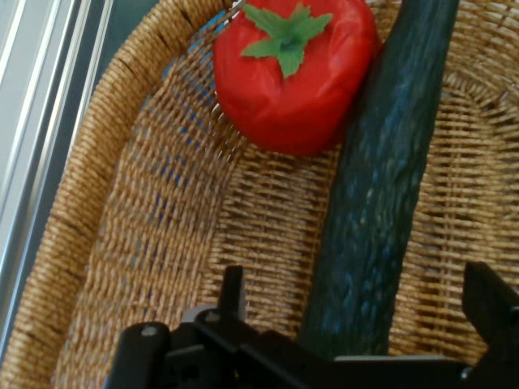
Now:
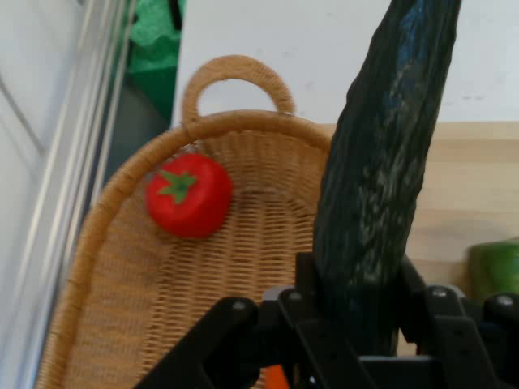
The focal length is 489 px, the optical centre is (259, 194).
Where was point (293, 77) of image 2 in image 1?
out of view
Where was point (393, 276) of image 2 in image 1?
moved
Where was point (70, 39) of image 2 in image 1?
out of view
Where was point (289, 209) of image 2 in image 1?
[486, 122]
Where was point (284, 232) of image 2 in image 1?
[475, 167]
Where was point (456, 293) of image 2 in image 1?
out of view
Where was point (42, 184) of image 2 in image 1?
[11, 26]
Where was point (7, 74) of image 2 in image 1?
out of view
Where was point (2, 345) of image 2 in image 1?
out of view
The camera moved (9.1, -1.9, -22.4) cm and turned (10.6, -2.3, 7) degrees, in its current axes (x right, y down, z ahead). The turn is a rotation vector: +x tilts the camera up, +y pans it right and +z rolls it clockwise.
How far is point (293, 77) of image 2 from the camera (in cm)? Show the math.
Same point in image 1: out of view, so can't triangulate
Estimated depth: about 55.8 cm
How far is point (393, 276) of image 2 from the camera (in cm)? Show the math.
Same point in image 1: it moved, so can't triangulate
Estimated depth: about 15.3 cm
